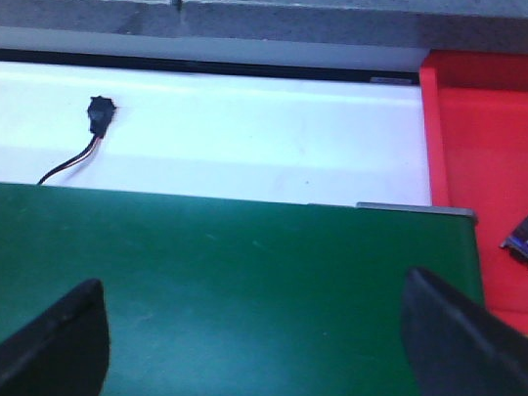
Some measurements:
Horizontally, the red tray at (494, 107) is offset from the gripper to the right.
The fingertips would draw even with the red tray at (494, 107) after a forward move of 0.344 m.
